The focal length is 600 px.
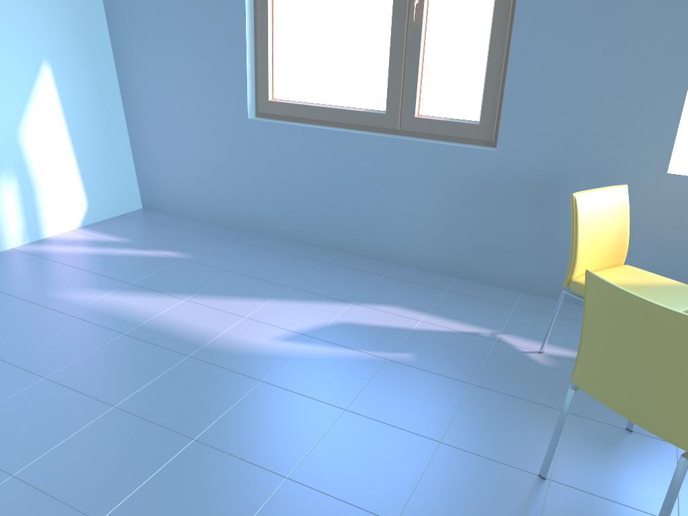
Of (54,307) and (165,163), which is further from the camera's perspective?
(165,163)

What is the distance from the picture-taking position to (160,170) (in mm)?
3978

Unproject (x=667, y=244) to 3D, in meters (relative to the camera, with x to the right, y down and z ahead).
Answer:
(1.47, -0.06, 2.72)

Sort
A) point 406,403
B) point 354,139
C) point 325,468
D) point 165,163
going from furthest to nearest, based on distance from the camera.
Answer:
point 165,163, point 354,139, point 406,403, point 325,468

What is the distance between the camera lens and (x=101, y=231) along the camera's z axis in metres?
3.70

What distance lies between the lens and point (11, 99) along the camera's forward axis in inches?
128

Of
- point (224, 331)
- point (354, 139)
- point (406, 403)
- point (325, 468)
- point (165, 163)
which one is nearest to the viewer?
point (325, 468)

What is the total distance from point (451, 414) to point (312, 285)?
1181 mm

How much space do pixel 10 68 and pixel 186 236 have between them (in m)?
1.31

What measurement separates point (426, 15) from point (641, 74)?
105 cm

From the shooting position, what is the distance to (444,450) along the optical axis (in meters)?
1.94

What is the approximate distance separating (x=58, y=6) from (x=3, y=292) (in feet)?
5.71

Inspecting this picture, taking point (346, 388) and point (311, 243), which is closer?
point (346, 388)

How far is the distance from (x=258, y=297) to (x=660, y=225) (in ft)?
6.23

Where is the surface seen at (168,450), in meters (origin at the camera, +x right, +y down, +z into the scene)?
(-0.55, 0.61, 1.88)

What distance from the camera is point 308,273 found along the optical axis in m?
3.23

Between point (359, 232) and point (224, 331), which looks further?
point (359, 232)

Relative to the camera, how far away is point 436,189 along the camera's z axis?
3.14 metres

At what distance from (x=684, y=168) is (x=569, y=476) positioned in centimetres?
163

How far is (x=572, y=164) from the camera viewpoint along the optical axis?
279cm

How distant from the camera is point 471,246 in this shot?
10.3 feet

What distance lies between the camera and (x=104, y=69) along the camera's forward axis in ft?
12.4

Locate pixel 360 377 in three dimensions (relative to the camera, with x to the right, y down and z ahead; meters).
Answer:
(0.06, 0.46, 2.31)
